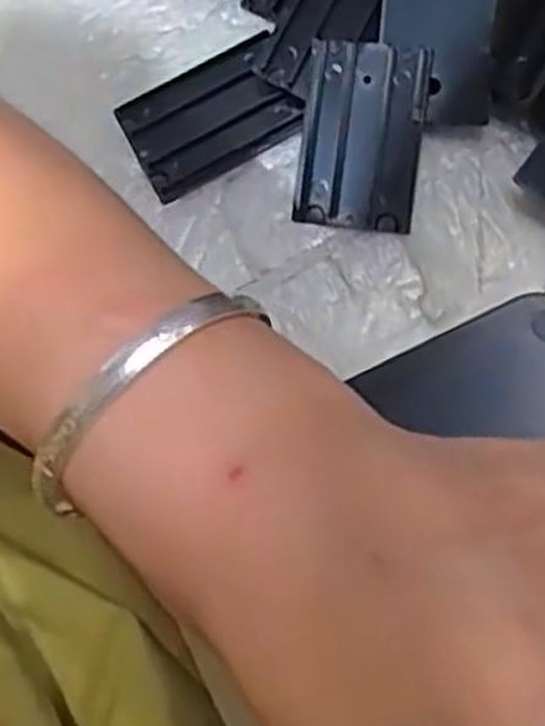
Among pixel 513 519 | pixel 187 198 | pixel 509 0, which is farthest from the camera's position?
pixel 187 198

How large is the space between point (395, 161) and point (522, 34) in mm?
52

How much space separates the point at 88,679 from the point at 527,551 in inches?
8.51

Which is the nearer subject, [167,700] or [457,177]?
[457,177]

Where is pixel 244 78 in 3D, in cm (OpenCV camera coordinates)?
(-0.9, -8.8, 27.6)

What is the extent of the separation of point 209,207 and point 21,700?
144 mm

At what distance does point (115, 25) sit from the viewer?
0.296m

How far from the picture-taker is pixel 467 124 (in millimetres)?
261

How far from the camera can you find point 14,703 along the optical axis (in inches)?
10.34

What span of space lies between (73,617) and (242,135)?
0.165m

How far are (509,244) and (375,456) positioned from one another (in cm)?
12.3

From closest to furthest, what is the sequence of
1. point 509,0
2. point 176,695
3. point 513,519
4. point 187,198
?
1. point 513,519
2. point 509,0
3. point 187,198
4. point 176,695

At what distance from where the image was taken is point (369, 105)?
265 mm

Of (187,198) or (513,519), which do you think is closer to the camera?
(513,519)

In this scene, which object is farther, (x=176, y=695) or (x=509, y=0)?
(x=176, y=695)

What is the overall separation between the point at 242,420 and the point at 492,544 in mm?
48

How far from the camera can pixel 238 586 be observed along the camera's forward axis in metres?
0.153

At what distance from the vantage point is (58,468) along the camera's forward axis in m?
0.176

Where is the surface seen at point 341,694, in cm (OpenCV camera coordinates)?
(1.0, 4.7, 13.9)

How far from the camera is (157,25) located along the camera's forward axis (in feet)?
0.960

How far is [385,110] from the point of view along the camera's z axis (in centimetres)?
26.4

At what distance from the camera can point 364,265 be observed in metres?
0.269

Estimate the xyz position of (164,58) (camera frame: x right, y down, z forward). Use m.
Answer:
(-0.035, -0.098, 0.290)
